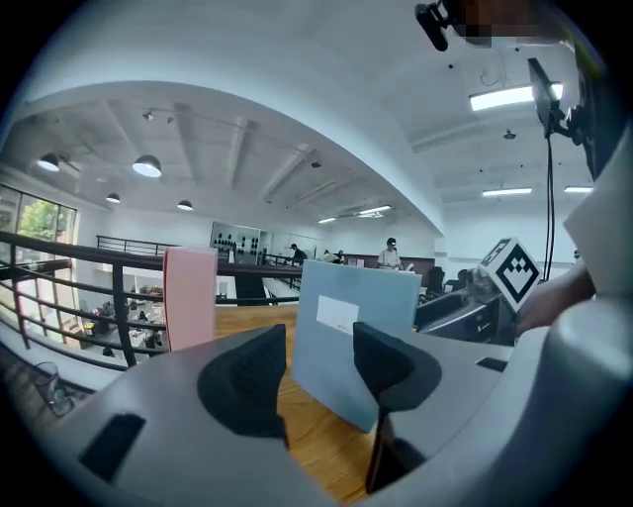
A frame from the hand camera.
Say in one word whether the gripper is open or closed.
Open
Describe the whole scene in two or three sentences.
A gripper with dark fingertips reaches over a wooden surface where a blue box-like object and a pink one stand upright. Behind them is a black railing overlooking a large white room with ceiling lights, windows and a few people in the background. At the right, part of a person's arm is visible near a cube with a black-and-white marker pattern.
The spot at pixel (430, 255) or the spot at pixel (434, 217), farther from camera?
The spot at pixel (430, 255) is further.
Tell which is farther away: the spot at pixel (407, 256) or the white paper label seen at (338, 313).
The spot at pixel (407, 256) lies farther out.
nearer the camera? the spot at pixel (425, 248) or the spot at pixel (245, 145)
That would be the spot at pixel (245, 145).
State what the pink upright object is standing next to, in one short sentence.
The pink object stands on the wooden surface next to the black railing, to the left of the blue box-like object.
